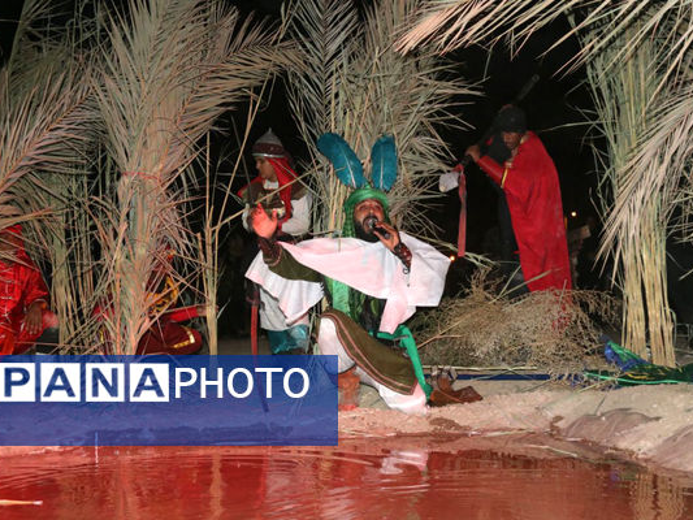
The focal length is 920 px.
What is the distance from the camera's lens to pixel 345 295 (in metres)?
5.40

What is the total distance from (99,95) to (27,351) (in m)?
2.27

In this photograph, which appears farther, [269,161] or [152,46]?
[269,161]

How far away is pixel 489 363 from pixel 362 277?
54.4 inches

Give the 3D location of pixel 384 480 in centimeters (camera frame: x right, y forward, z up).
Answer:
(15, 376, -90)

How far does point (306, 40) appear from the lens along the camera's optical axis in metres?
5.76

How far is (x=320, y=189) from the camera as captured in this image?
227 inches

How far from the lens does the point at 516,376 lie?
6.09 m

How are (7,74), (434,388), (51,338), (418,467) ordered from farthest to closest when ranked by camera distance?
(51,338), (434,388), (7,74), (418,467)

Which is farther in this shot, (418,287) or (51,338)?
(51,338)

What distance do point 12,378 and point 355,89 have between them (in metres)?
2.77

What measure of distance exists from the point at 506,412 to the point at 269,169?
227 centimetres

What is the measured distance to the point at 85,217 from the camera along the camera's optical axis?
5559 mm

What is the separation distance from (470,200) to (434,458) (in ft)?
30.1

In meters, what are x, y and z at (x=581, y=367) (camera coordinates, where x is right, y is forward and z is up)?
(1.40, 5.46, -0.64)

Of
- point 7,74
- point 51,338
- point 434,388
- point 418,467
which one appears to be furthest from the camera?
point 51,338

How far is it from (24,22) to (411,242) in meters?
2.72

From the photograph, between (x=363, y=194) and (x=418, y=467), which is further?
(x=363, y=194)

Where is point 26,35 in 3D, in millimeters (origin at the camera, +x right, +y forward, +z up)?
(-2078, 6024, 1458)

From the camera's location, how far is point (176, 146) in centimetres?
495

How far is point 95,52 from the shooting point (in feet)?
17.0

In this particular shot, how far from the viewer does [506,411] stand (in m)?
5.22

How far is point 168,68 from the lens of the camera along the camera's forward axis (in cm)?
490
